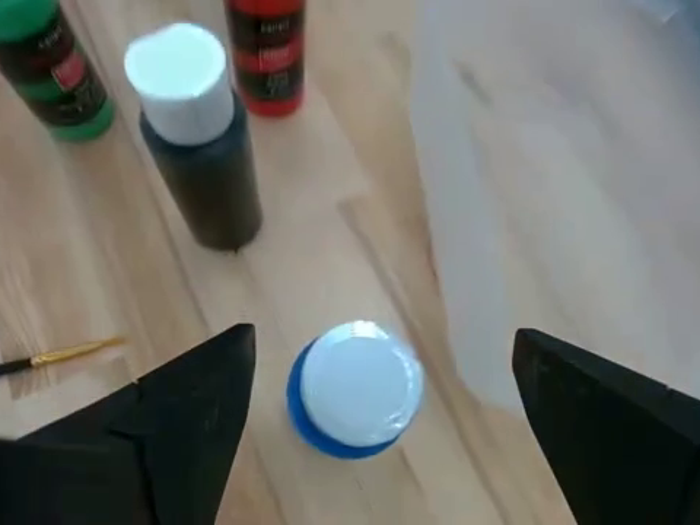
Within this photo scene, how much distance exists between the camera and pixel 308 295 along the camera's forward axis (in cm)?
21.0

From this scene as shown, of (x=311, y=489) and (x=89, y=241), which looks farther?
(x=89, y=241)

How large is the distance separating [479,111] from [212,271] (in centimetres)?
16.2

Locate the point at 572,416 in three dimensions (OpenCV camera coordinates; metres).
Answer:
(0.040, 0.027, 0.084)

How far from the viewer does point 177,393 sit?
0.231ft

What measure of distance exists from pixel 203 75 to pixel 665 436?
0.408 ft

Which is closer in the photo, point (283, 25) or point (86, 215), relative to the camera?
point (283, 25)

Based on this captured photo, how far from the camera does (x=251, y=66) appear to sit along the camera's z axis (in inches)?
8.18

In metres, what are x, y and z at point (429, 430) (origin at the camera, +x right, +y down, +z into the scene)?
(0.033, 0.070, 0.196)

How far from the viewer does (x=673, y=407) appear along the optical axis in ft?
0.225

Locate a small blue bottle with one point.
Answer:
(356, 390)

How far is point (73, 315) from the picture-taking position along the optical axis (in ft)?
0.642

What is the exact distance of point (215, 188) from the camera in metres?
0.159

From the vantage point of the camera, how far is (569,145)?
25.4cm

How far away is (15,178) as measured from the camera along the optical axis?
0.701 feet

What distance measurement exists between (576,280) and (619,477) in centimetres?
16.9

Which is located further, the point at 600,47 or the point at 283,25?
the point at 600,47

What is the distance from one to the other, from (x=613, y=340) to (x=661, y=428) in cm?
17.3
